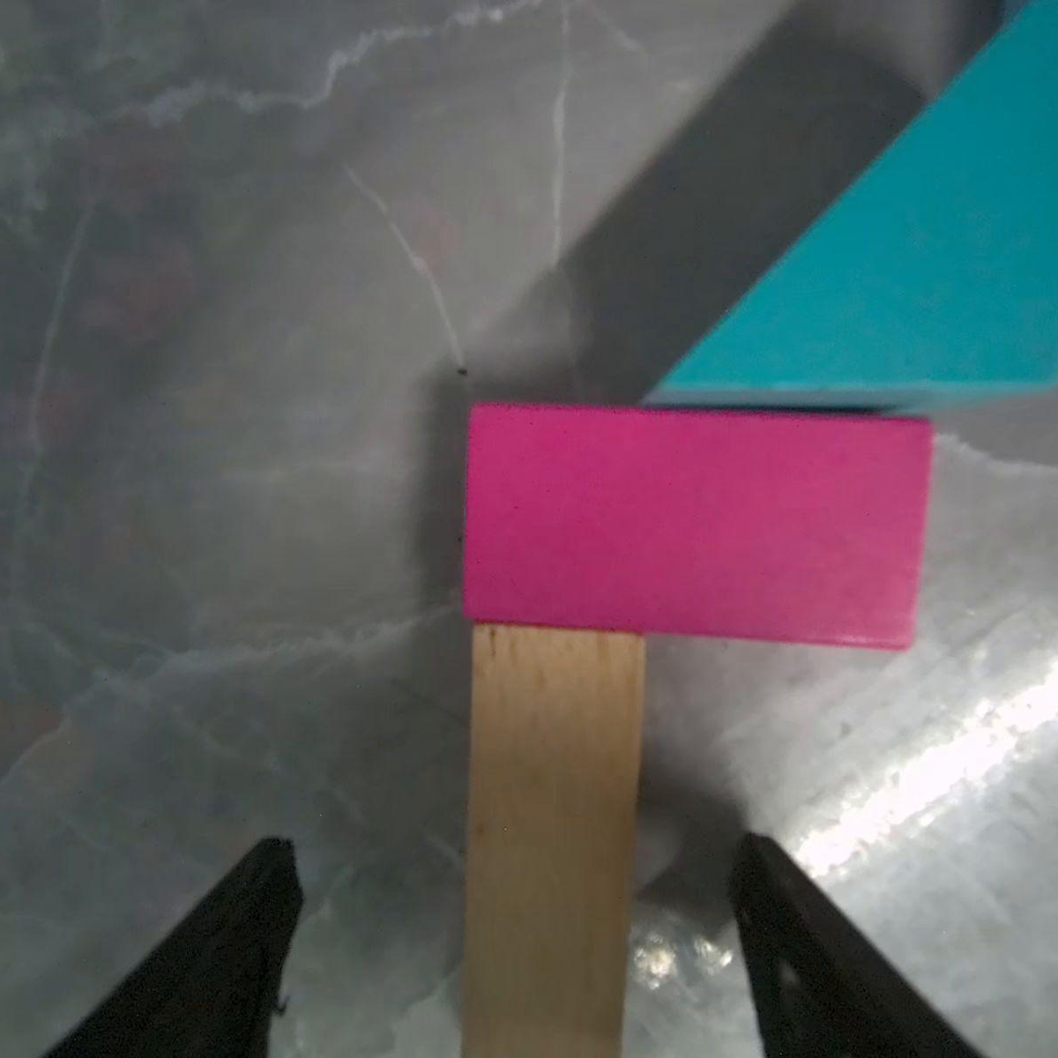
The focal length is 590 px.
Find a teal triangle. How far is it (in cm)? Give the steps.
Pixel: (908, 310)
Opposite edges: (854, 183), (1057, 379)
Span in pixels = sqrt((1057 - 854)**2 + (379 - 183)**2) = 282 px
True span ~ 2.8 cm
Depth = focal length * true span / span in pixels = 590 * 2.8 / 282 = 5.9 cm
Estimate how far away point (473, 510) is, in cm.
7.7
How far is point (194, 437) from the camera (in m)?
0.101
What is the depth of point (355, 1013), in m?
0.107
